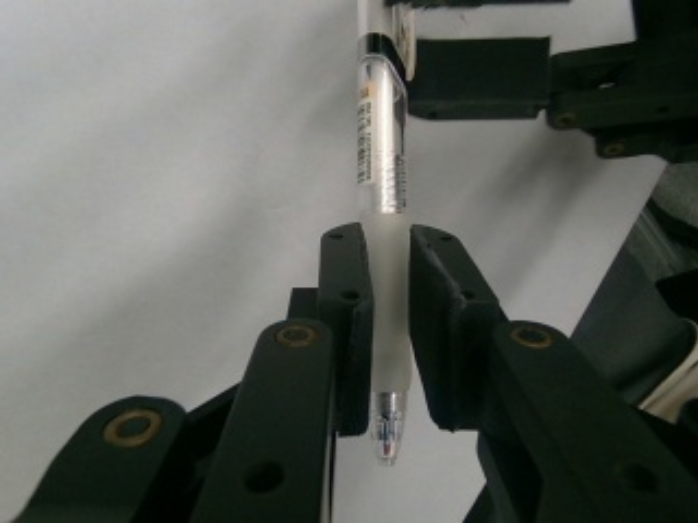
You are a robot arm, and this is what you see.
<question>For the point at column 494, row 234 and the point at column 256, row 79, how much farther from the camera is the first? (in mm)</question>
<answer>31 millimeters more distance.</answer>
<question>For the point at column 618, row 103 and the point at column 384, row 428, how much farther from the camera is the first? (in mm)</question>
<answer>27 millimeters more distance.</answer>
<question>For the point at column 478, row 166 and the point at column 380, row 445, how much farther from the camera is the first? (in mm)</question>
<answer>88 millimeters more distance.</answer>
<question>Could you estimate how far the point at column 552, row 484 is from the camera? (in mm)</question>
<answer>Around 54 millimeters.</answer>
